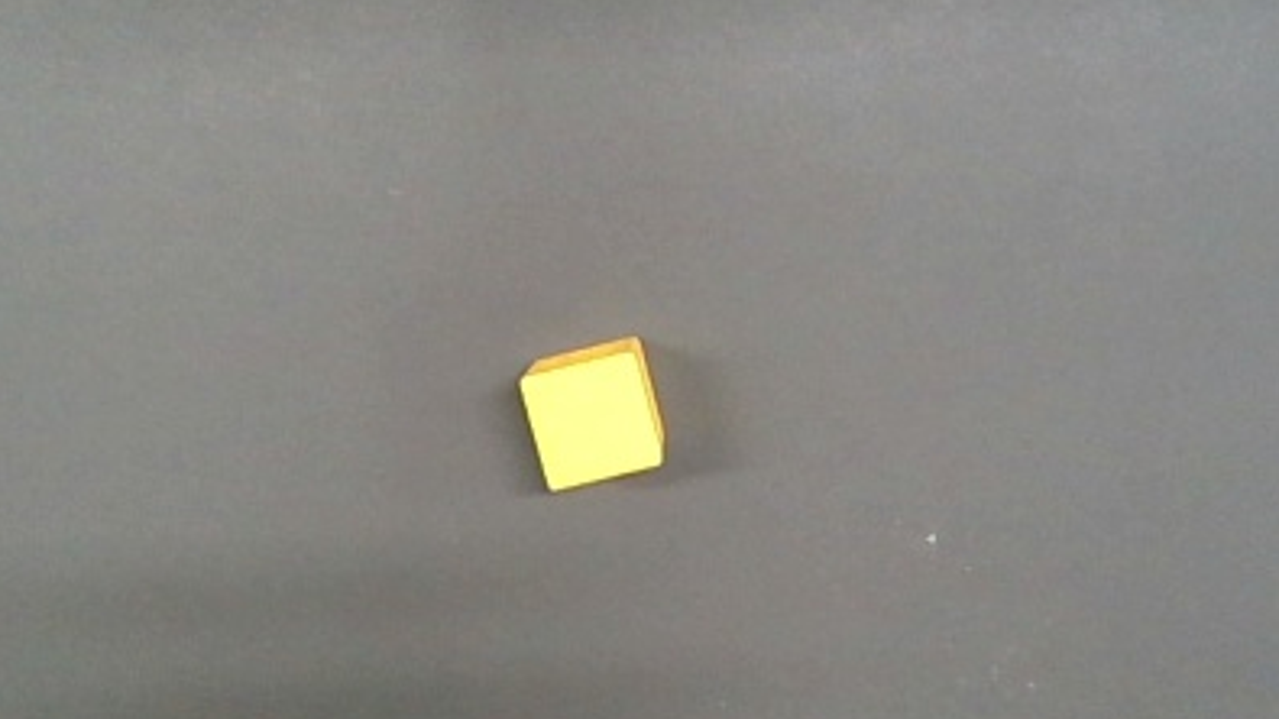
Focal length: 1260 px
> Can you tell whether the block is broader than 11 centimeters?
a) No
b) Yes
a
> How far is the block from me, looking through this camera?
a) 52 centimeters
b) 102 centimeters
a
